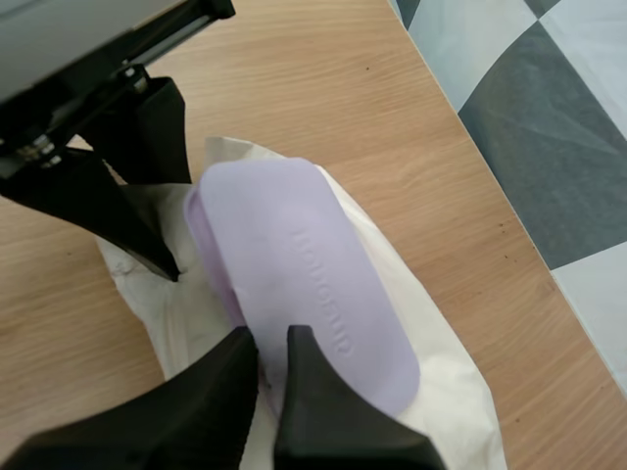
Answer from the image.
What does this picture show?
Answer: A pale purple case with raised lettering lies on a cream cloth on a wood-grain surface, with black gripper fingers around it and a grey and white checked pattern in the corner.
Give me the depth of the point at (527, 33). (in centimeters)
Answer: About 26.5 centimetres
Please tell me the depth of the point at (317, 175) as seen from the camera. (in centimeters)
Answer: About 16.5 centimetres
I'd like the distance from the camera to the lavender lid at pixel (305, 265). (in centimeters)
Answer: About 14.5 centimetres
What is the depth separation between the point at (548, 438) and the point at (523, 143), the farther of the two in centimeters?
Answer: About 5.2 centimetres
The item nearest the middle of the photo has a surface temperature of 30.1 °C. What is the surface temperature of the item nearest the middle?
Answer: 30.1 °C
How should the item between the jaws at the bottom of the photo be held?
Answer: Gently, by its sides.
